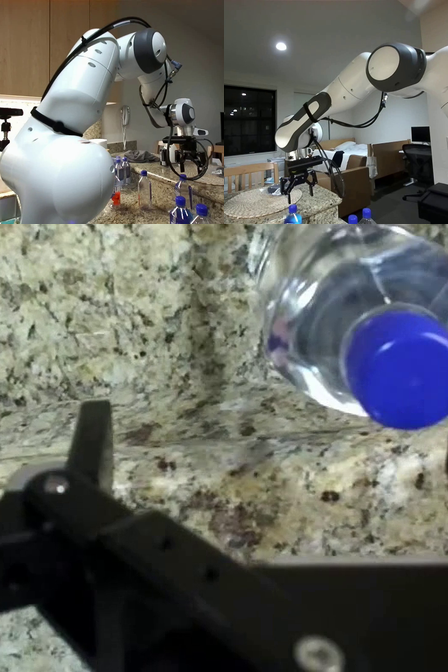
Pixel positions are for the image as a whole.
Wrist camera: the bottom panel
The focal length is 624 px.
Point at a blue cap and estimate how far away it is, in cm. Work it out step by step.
Position in the image: (408, 369)
Edges: (362, 322), (446, 416)
Apparent size = √((446 - 362)² + (416 - 322)²) = 126 px
Physical size ≈ 3.3 cm
Depth = focal length · physical size / apparent size = 624 · 3.3 / 126 = 16.3 cm
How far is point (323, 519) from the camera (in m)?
0.251
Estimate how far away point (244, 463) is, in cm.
25.5
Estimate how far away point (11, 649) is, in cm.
29.1
